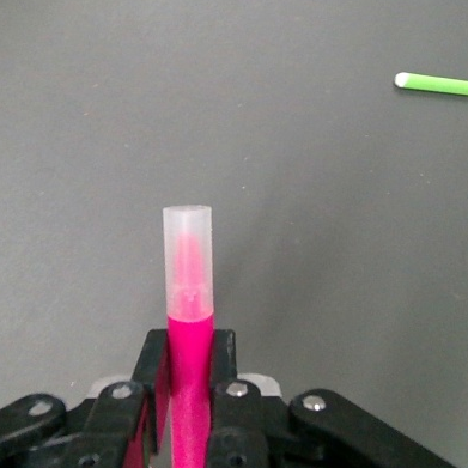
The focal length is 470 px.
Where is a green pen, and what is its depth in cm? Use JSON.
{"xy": [407, 80], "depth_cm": 49.0}
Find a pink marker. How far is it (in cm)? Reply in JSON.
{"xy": [187, 222], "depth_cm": 15.1}
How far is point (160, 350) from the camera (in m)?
0.147
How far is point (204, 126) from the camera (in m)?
0.437
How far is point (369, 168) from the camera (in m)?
0.475
